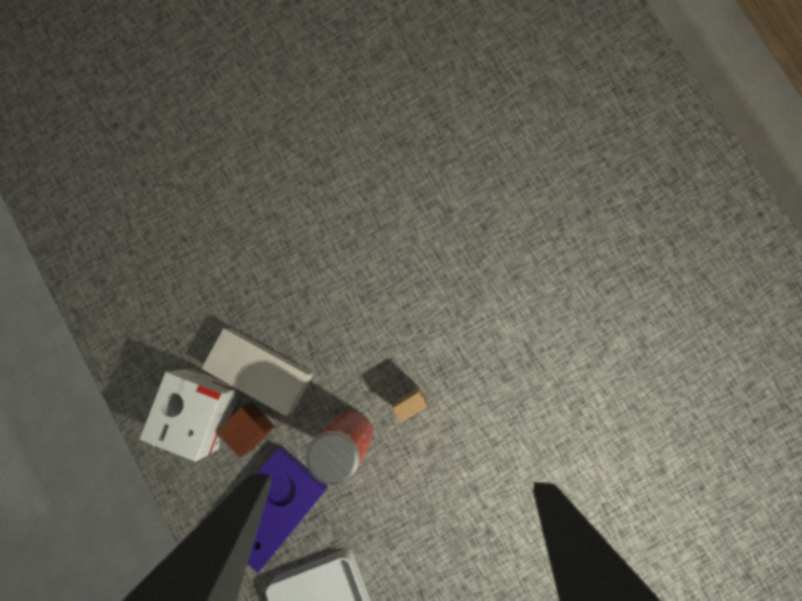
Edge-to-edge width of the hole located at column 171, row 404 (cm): 2.8 centimetres
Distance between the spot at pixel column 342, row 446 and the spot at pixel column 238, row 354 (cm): 19.9 centimetres
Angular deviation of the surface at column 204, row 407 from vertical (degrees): 90°
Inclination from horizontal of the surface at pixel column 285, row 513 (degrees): 0°
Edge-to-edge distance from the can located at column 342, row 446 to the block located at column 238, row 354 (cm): 5.1 centimetres
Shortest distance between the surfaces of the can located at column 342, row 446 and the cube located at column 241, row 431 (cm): 7.1 centimetres
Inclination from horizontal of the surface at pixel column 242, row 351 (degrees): 0°
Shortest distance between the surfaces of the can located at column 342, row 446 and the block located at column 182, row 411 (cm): 12.5 centimetres
